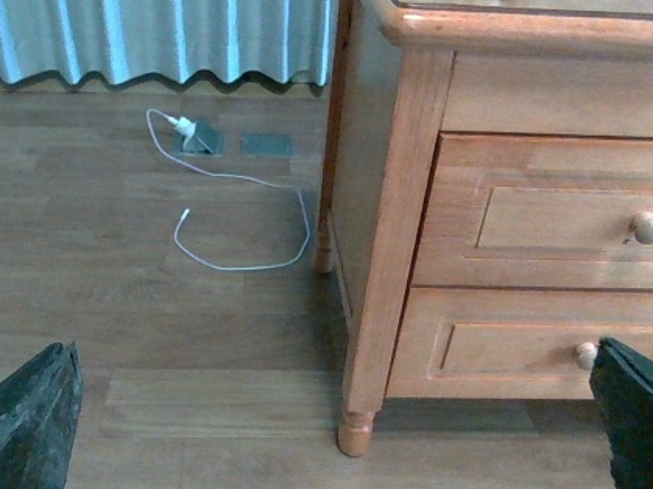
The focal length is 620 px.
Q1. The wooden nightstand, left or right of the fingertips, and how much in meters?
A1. right 0.188m

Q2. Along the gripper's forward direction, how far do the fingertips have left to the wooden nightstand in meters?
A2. 0.377m

